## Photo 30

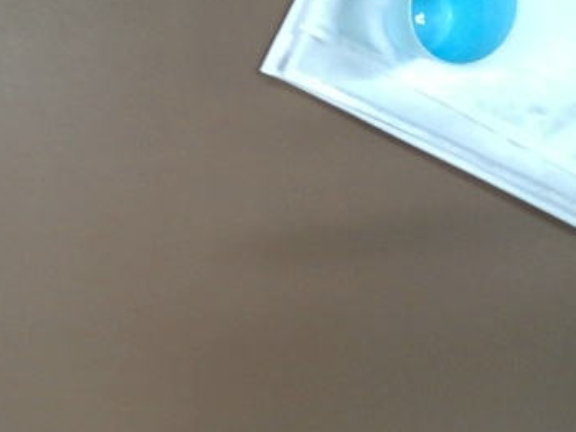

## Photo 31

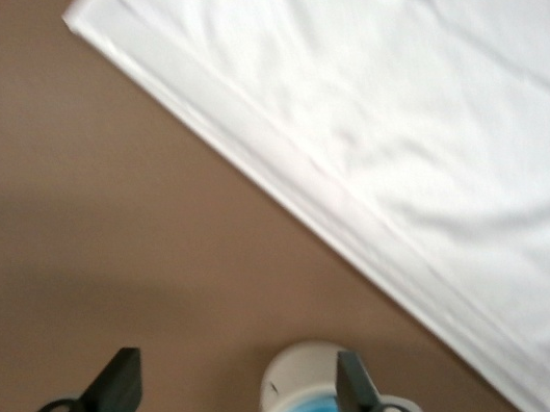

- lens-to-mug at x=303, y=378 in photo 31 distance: 262 mm
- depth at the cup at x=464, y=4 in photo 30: 505 mm
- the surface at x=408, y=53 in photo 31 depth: 313 mm
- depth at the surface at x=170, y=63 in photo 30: 504 mm
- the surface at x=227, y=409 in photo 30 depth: 570 mm
